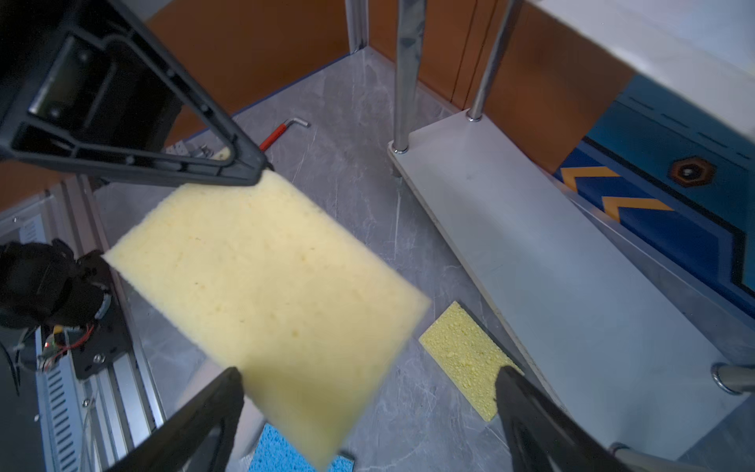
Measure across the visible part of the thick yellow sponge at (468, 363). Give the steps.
Actual span ~ 7.8 cm
Edges: (451, 380), (493, 341)
Span in pixels = sqrt((493 - 451)**2 + (380 - 341)**2) = 57 px
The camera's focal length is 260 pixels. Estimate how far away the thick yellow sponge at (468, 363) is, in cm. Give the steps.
Depth = focal length * actual span / span in pixels = 260 * 7.8 / 57 = 35.6 cm
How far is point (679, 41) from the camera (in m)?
0.12
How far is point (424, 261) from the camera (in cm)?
45.0
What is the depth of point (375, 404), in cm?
35.7
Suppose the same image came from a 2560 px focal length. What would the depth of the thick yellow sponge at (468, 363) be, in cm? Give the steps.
Depth = focal length * actual span / span in pixels = 2560 * 7.8 / 57 = 350.3 cm
